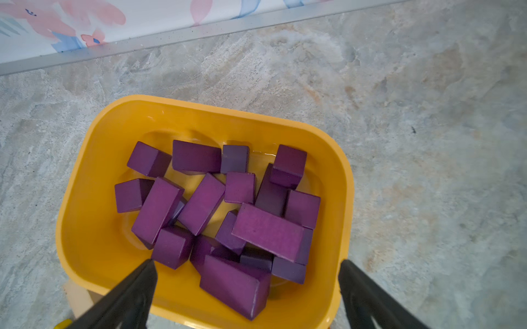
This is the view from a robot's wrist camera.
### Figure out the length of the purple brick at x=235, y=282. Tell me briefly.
2.2 inches.

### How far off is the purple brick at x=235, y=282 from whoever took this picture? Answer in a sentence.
The depth is 5.6 inches.

